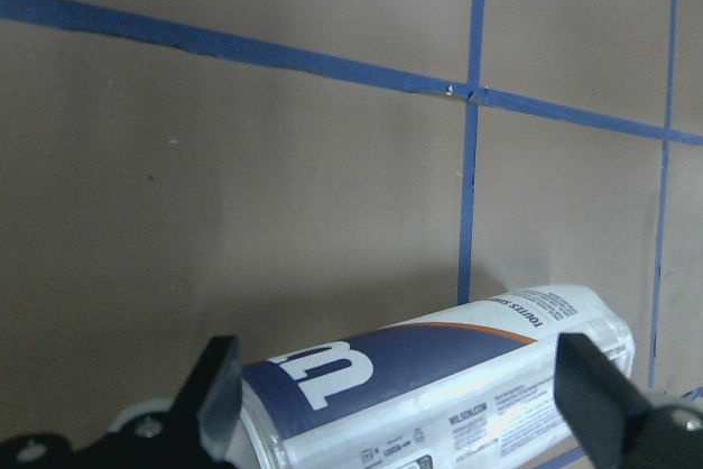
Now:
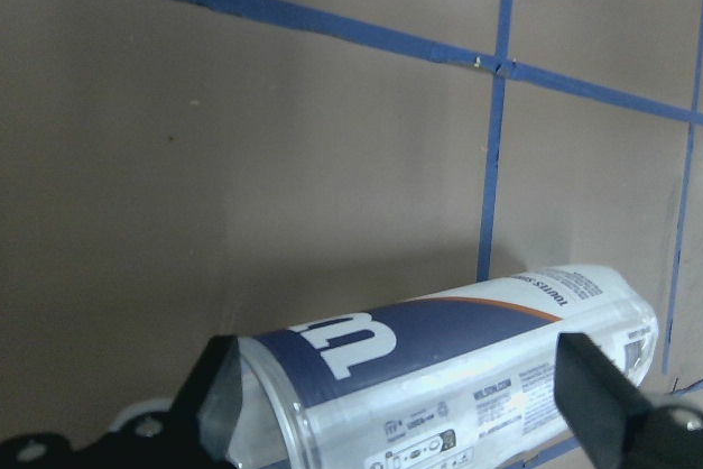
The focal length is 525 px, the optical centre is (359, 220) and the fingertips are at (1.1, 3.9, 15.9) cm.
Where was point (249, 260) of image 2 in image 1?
[231, 293]
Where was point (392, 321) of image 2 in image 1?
[370, 349]
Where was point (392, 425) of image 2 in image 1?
[369, 453]
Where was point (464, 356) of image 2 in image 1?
[440, 381]
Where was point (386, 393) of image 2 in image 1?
[362, 421]
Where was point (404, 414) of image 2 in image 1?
[380, 441]
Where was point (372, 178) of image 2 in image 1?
[351, 207]
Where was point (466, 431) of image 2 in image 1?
[443, 456]
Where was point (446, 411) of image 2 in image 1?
[422, 437]
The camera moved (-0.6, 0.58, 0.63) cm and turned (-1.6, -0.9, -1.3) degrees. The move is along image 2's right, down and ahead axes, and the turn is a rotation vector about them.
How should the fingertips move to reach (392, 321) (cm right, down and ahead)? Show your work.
Same point in image 1: (370, 349)
Lens distortion: small
Corrected for the turn = (370, 349) rotated by (1.6, 0.9, 1.3) degrees = (375, 334)
Shift in x = 375 - 392 = -17 px
Pixels from centre = 375 - 359 = 16 px
Depth = (focal length · move right - pixels from centre · move ahead) / shift = (525 · (-0.6) - 16 · 0.63) / (-17) = (-315 - 10.08) / (-17) = -325.08 / (-17) = 19.1 cm
Right of the camera = (x - centre x) · depth / focal length = (392 - 359) · 19.1 / 525 = 1.2 cm
Down from the camera = (y - centre y) · depth / focal length = (321 - 220) · 19.1 / 525 = 3.7 cm
From the fingertips = (right, down, depth) - fingertips = (1.2, 3.7, 19.1) - (1.1, 3.9, 15.9) = (0.1, -0.2, 3.2) cm
Between the fingers? no
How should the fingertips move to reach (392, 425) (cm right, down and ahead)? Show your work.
Same point in image 1: (369, 453)
Lens distortion: small
Corrected for the turn = (369, 453) rotated by (1.6, 0.9, 1.3) degrees = (372, 436)
Shift in x = 372 - 392 = -20 px
Pixels from centre = 372 - 359 = 13 px
Depth = (focal length · move right - pixels from centre · move ahead) / shift = (525 · (-0.6) - 13 · 0.63) / (-20) = (-315 - 8.19) / (-20) = -323.19 / (-20) = 16.2 cm
Right of the camera = (x - centre x) · depth / focal length = (392 - 359) · 16.2 / 525 = 1.0 cm
Down from the camera = (y - centre y) · depth / focal length = (425 - 220) · 16.2 / 525 = 6.3 cm
From the fingertips = (right, down, depth) - fingertips = (1.0, 6.3, 16.2) - (1.1, 3.9, 15.9) = (-0.1, 2.4, 0.3) cm
Between the fingers? no
